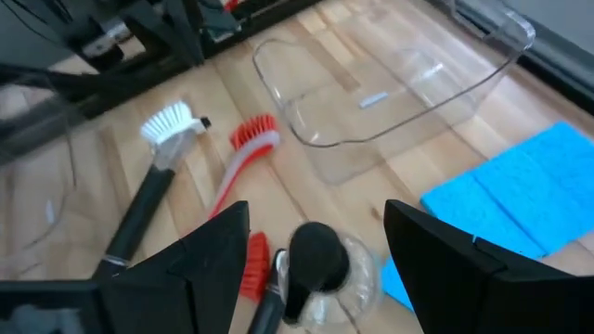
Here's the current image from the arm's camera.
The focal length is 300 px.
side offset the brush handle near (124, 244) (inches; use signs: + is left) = +8.2
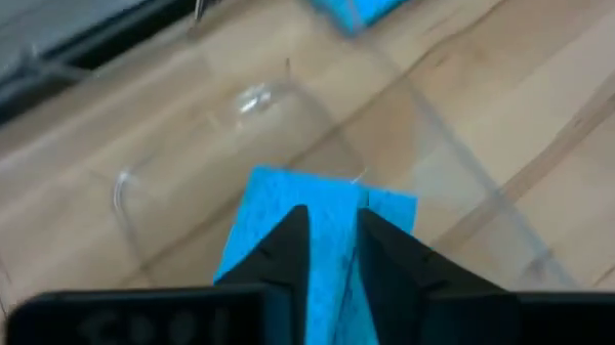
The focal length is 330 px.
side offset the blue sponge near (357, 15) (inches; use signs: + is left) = -1.3
